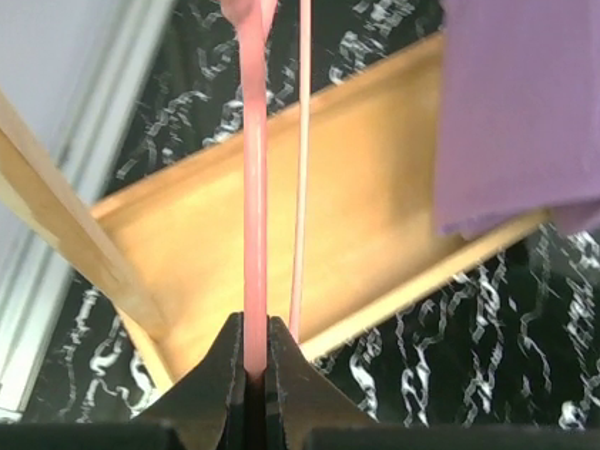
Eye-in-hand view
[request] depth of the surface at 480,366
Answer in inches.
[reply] 22.6 in
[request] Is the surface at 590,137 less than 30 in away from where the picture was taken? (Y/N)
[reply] Y
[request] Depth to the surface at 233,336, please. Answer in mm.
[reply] 120 mm
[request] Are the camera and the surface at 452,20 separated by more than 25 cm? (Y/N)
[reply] Y
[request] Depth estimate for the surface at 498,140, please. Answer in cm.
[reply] 42.0 cm
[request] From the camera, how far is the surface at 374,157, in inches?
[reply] 25.0 in
